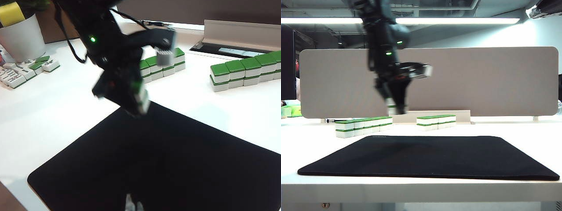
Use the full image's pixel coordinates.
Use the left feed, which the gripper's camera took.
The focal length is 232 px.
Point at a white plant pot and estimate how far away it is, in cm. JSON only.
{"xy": [22, 36], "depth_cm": 76.0}
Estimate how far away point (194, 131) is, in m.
0.437
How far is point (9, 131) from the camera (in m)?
0.544
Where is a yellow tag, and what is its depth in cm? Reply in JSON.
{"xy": [10, 14], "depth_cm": 70.4}
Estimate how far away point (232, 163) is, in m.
0.372
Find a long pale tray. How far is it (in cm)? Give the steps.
Pixel: (261, 36)
Endpoints: (260, 49), (262, 24)
Size in the image = sqrt((262 - 260)**2 + (49 - 24)**2) = 25 px
True size ~ 6.6 cm
Distance = focal length * true size / size in the image = 232 * 6.6 / 25 = 61.2 cm
